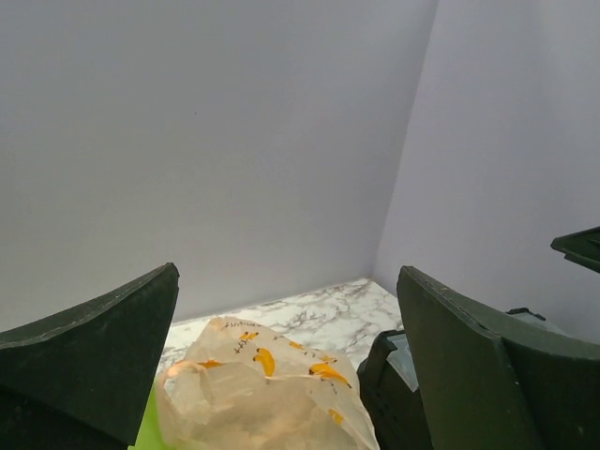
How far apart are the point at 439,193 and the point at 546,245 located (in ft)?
0.975

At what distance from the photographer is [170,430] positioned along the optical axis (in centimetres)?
44.5

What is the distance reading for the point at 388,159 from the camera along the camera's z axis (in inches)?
42.52

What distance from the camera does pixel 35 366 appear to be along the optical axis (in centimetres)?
7.1

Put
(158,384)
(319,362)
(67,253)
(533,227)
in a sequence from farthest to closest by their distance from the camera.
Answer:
1. (533,227)
2. (67,253)
3. (319,362)
4. (158,384)

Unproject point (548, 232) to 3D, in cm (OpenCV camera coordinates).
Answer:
(54.1, 0.6, 79.8)

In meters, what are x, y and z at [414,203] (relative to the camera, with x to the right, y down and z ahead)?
(0.332, -0.076, 1.085)

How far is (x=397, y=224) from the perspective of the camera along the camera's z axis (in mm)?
1147

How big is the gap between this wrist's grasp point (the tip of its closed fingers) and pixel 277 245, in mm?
828

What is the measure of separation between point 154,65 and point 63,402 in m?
0.687

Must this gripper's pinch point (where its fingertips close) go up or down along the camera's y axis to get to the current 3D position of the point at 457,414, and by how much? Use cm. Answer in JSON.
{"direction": "down", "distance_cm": 2.9}

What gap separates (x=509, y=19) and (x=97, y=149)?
903 mm

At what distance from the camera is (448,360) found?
0.326 ft

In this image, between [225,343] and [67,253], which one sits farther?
[67,253]

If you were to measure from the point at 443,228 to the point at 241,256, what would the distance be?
55.9 cm

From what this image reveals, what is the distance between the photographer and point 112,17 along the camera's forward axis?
1.917 feet

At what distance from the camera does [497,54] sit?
2.738 feet

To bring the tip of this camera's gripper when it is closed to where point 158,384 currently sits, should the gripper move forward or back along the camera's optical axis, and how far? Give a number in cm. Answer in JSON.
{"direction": "forward", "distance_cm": 26.7}

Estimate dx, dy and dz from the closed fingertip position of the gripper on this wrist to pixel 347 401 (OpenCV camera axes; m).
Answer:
(0.066, 0.210, 0.336)

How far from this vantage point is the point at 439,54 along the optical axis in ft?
3.128

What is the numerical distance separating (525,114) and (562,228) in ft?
0.854

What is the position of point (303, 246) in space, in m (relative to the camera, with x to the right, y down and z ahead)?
(0.002, 0.046, 1.029)

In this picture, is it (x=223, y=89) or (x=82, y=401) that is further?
(x=223, y=89)

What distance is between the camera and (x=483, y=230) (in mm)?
923

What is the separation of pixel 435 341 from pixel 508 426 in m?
0.039

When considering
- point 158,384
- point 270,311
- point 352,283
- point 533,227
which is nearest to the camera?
point 158,384

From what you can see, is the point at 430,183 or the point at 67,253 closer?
the point at 67,253
